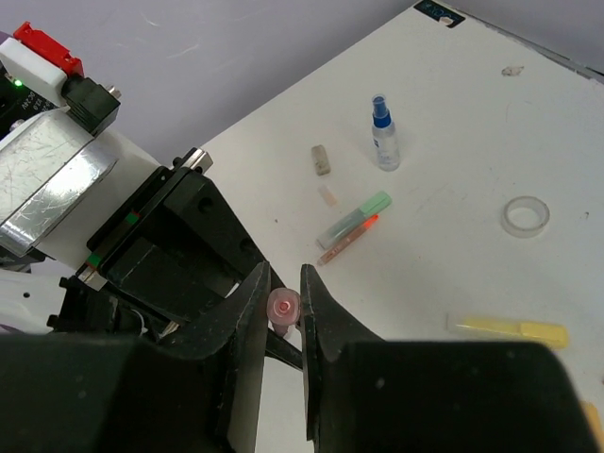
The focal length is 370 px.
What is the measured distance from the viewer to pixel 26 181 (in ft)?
0.377

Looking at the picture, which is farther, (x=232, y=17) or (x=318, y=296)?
(x=232, y=17)

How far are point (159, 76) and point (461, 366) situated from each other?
2.316 feet

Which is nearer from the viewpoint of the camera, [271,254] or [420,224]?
[420,224]

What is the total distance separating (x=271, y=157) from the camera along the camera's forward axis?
2.113ft

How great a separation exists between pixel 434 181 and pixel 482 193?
66mm

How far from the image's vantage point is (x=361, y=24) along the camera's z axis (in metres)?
0.745

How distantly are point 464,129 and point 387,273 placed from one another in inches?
10.03

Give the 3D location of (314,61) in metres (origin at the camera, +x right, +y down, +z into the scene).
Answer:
(0.025, -0.349, 0.755)

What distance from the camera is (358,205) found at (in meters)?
0.549

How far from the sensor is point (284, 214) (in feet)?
1.900

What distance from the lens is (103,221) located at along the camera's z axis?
164 millimetres

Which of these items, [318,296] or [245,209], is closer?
[318,296]

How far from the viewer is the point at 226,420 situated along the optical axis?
65mm

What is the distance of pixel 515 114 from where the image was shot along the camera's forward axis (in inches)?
21.15

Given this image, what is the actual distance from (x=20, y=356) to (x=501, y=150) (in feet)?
1.926

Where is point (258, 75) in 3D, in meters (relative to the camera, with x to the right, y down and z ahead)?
(-0.086, -0.304, 0.717)

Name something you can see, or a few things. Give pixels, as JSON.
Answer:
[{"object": "tape ring", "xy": [526, 214]}]
